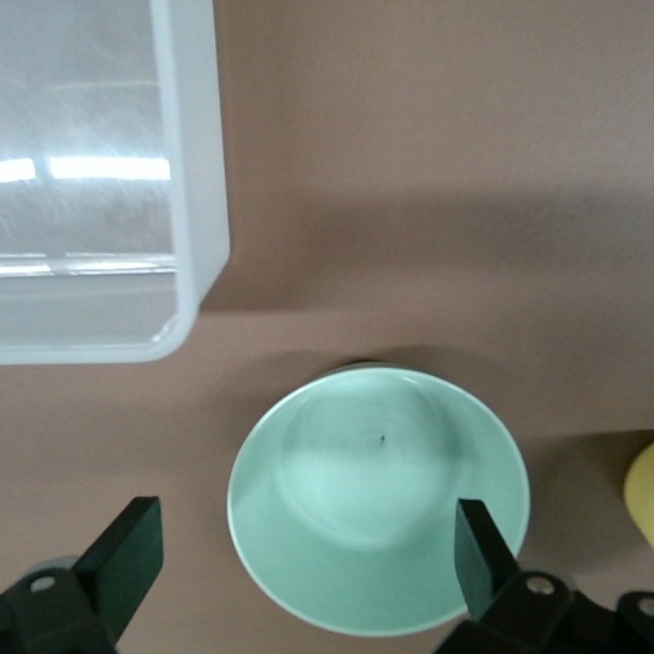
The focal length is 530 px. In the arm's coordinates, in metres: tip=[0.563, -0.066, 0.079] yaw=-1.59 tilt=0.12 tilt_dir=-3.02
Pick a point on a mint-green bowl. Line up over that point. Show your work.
Mint-green bowl: at (350, 477)
Going straight down, the gripper lands at: (315, 431)
Error right in the image ≈ 0.015 m
Error up in the image ≈ -0.025 m
Image right, in the arm's axes = (cos(yaw), sin(yaw)) = (cos(-1.59), sin(-1.59)) = (-0.019, -1.000)
Image up, in the arm's axes = (-sin(yaw), cos(yaw)) = (1.000, -0.019)
Move = error right × image right + error up × image up = 0.015 × (-0.019, -1.000) + (-0.025) × (1.000, -0.019) = (-0.025, -0.015) m
Goal = tip + move = (0.563, -0.066) + (-0.025, -0.015) = (0.538, -0.081) m
Distance to move = √((-0.025)² + (-0.015)²) = 0.029 m
Lined up to begin with (within 0.02 m)? 0.029 ≥ 0.02, so no
